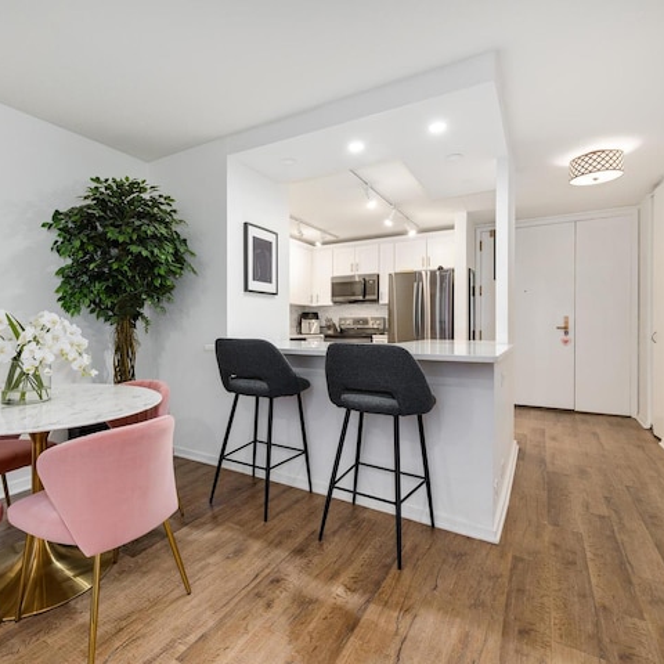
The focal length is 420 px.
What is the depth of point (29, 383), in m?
1.724
